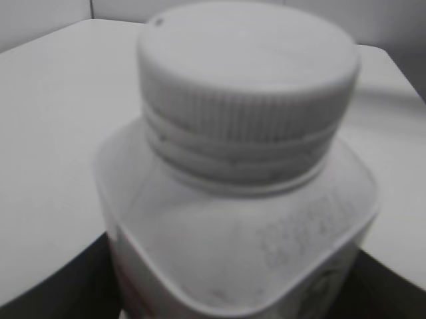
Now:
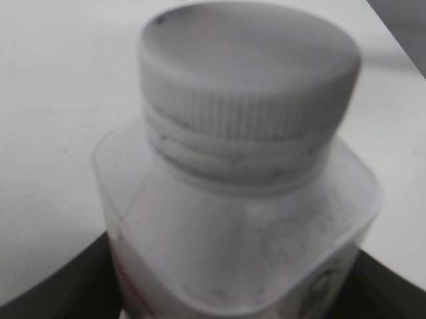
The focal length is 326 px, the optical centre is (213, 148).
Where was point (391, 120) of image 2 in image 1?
[425, 186]
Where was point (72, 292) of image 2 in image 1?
on the gripper
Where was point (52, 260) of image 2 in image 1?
hidden
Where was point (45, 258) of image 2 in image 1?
hidden
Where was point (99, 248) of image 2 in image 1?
on the gripper
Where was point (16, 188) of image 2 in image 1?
[79, 234]
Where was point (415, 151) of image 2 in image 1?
out of view
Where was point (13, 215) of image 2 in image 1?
hidden
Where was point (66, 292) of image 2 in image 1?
on the gripper
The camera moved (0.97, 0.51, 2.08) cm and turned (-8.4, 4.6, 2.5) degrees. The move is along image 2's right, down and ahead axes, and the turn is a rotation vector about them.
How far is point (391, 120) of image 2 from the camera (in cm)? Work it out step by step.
Match in image 1: (425, 186)
Lens distortion: small
Without the rotation = (425, 186) rotated by (8.4, -4.6, -2.5) degrees = (389, 129)
Parallax in y = 129 - 120 = 9 px, too small to triangulate
Depth by eye: about 24.8 cm
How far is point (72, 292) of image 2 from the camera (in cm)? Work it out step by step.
Match in image 1: it moves with the camera, so can't triangulate
Depth by eye: about 7.6 cm
